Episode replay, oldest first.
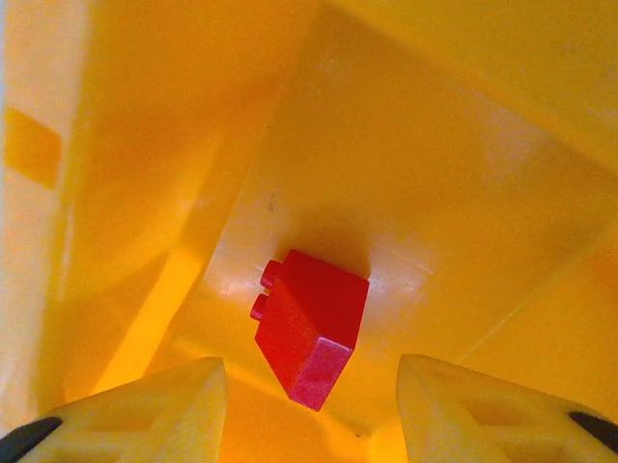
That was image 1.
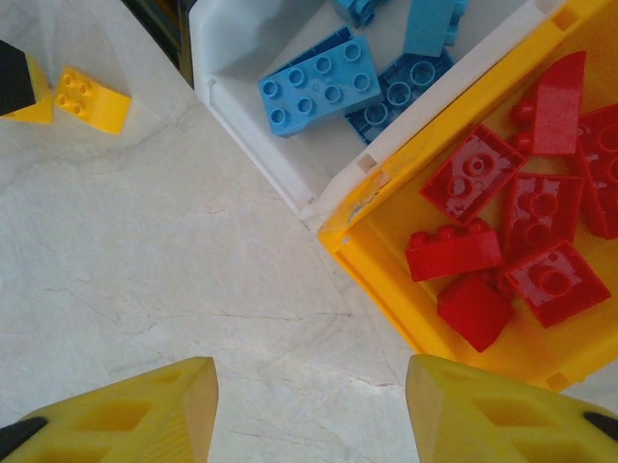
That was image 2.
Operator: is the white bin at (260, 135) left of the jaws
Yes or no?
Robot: Yes
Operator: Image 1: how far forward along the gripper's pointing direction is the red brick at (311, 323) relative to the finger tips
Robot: Approx. 0.9 cm
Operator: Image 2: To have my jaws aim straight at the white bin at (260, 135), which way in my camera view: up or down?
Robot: Up
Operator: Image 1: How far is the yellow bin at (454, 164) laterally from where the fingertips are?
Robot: Right 3.9 cm
